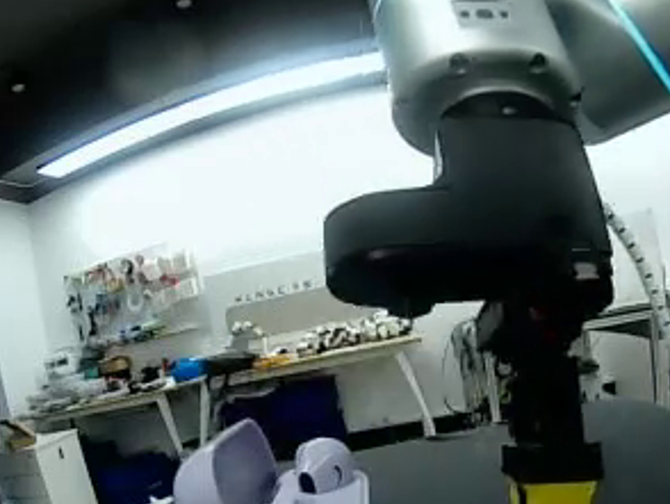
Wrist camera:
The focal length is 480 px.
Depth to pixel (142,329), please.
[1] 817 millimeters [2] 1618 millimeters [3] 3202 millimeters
3
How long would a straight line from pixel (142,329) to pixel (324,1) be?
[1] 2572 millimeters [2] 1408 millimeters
1
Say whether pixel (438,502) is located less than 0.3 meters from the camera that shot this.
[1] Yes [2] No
2
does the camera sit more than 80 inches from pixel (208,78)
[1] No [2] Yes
2
